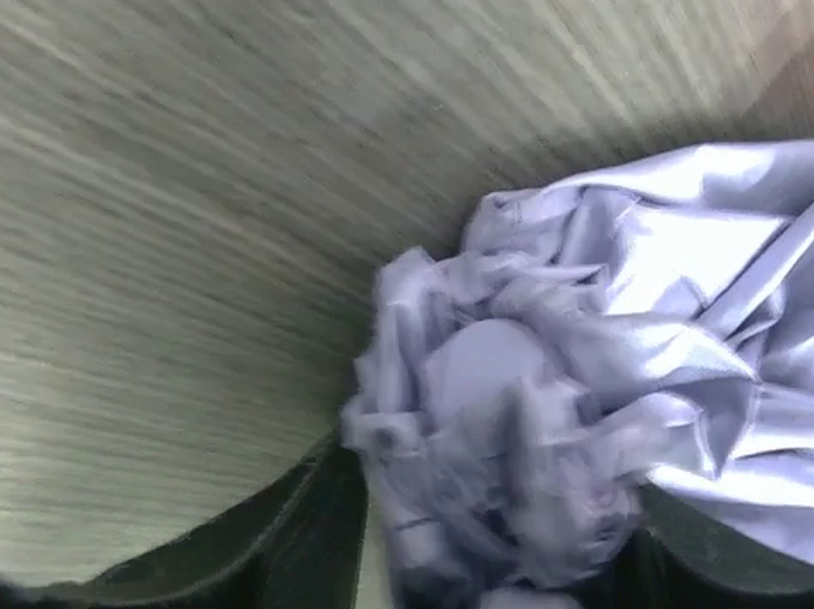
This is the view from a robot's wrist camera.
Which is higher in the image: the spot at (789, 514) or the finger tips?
the finger tips

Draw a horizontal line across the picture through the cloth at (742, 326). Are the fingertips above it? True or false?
false

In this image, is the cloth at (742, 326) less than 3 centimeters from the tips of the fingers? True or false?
false

